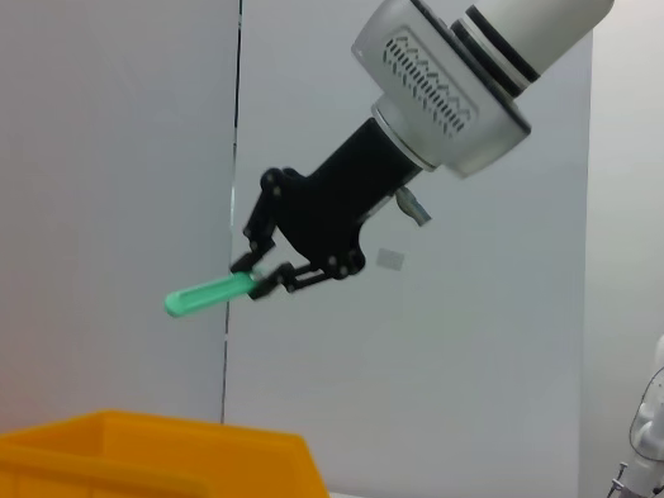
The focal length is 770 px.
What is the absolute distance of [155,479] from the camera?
0.460 metres

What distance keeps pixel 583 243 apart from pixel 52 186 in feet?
1.707

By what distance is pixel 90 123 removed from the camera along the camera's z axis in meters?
0.688

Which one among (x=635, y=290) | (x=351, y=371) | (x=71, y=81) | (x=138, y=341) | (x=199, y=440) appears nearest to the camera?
(x=199, y=440)

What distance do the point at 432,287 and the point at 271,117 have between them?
277 mm

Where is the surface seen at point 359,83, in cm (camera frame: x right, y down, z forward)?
(3.1, -19.0, 88.8)

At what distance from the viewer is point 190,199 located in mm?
841

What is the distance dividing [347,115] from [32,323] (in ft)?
1.410

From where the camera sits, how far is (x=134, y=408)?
751mm

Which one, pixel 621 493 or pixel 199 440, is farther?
pixel 621 493

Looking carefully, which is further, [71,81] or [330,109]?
[330,109]

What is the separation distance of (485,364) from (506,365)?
0.021 metres

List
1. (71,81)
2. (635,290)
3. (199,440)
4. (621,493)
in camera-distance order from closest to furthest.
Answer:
(199,440), (71,81), (621,493), (635,290)

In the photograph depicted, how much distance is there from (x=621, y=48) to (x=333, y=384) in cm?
199.1

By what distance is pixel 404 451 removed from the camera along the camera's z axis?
84.5 cm

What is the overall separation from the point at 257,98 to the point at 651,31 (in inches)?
76.45

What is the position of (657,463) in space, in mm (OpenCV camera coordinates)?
(728, 482, 1778)

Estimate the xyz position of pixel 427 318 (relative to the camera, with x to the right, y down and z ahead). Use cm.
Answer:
(10.4, 7.6, 84.6)

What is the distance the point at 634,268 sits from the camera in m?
2.407

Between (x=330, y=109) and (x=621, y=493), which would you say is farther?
(x=621, y=493)

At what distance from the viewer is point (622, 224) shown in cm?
242.4

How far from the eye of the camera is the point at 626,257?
2415 millimetres

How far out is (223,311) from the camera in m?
0.910
